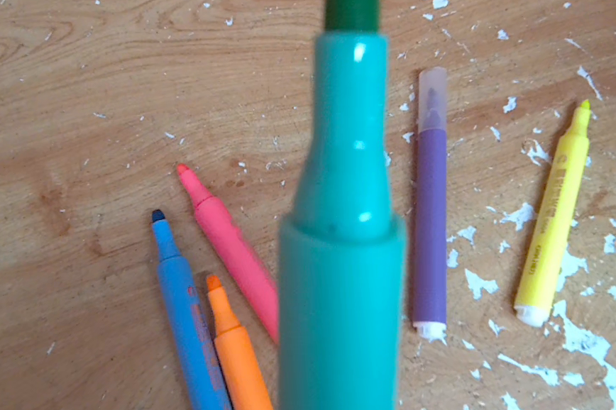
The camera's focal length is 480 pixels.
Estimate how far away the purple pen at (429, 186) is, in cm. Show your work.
Actual size ≈ 13.4 cm
Edge pixels: (428, 340), (431, 69)
Size in pixels = √((431 - 428)² + (340 - 69)²) = 271 px
Distance = focal length · actual size / size in pixels = 480 · 13.4 / 271 = 23.7 cm
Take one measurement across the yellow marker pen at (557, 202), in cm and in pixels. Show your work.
Actual size ≈ 12.1 cm
Edge pixels: (528, 323), (583, 101)
Size in pixels = √((583 - 528)² + (323 - 101)²) = 229 px
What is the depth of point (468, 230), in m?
0.249
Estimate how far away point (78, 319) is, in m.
0.223
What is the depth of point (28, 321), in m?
0.222
